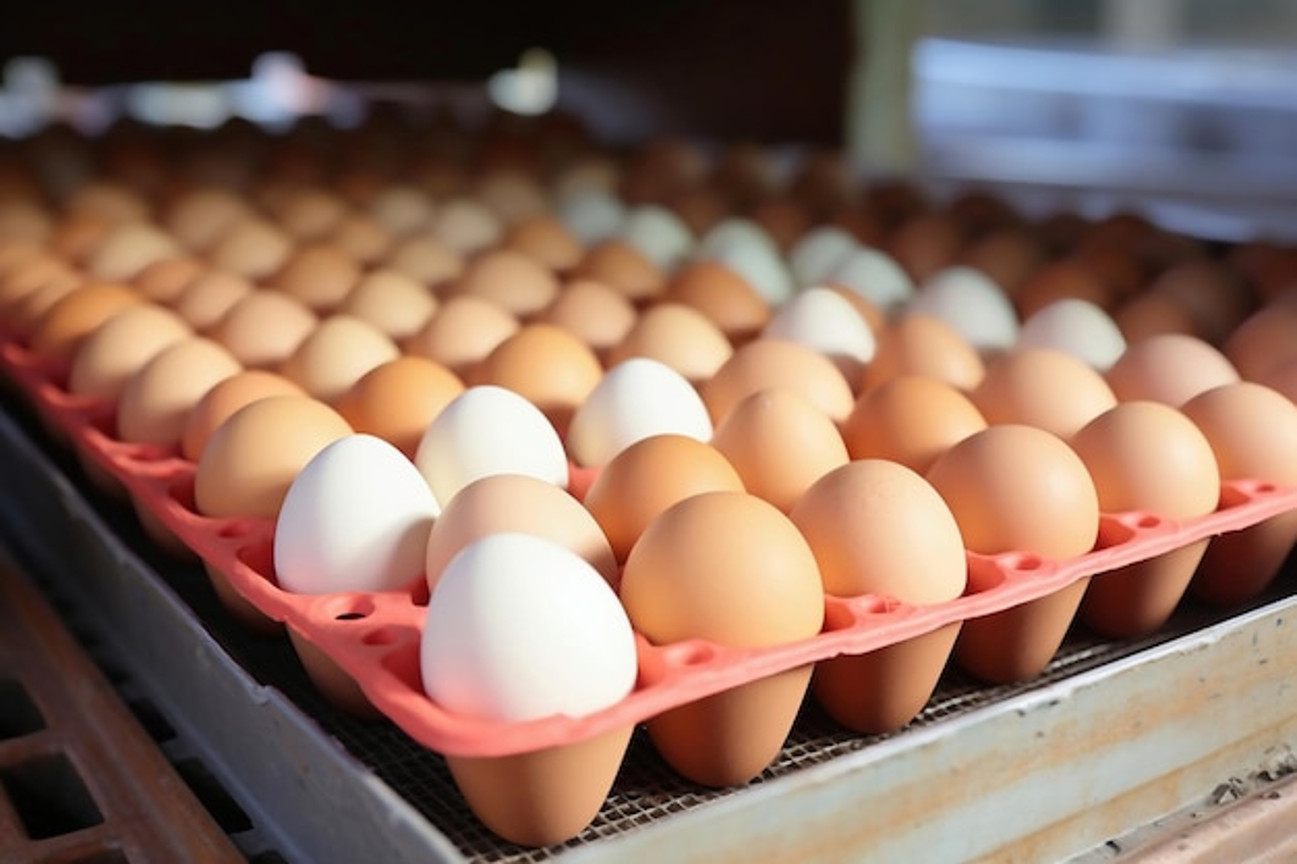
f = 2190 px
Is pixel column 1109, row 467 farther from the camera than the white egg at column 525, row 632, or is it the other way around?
The farther one is pixel column 1109, row 467.
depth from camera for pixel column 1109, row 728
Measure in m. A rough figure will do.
The camera is 0.48 metres from pixel column 1109, row 728.
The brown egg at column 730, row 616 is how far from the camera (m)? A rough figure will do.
0.46 metres from the camera.
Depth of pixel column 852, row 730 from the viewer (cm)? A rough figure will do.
Somewhere near 50 centimetres.
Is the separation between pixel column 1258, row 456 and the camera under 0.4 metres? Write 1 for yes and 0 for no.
0
